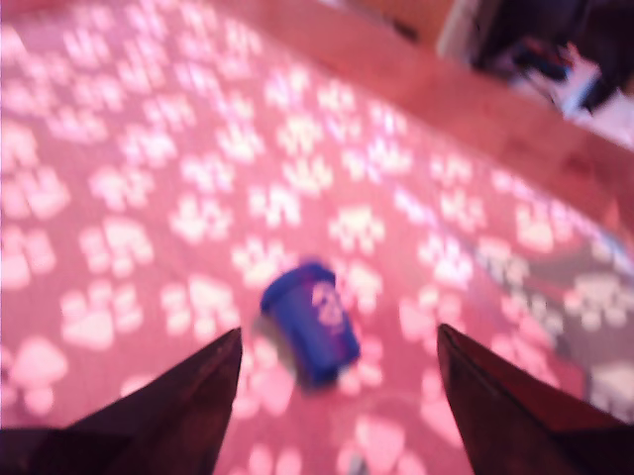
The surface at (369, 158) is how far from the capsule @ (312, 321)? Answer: ~169 millimetres
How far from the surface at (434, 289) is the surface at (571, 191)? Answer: ~171 millimetres
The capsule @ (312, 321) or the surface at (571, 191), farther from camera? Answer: the surface at (571, 191)
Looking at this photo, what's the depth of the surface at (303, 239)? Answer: ~238 millimetres
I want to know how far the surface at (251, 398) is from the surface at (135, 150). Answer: ~173 millimetres
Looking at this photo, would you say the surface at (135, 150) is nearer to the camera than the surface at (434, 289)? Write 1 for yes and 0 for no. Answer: 0
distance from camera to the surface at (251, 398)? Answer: ~168 millimetres
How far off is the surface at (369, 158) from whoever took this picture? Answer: ~314 millimetres
